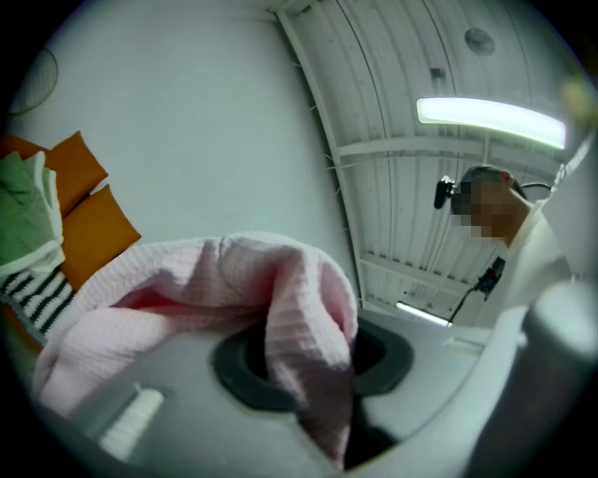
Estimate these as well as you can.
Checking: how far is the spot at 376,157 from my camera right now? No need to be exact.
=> 1.6 m
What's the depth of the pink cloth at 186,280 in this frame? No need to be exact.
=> 0.1 m
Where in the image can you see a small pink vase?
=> not in frame
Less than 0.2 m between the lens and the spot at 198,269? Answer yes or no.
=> yes
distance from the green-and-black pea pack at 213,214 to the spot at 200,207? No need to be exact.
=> green-and-black pea pack not visible
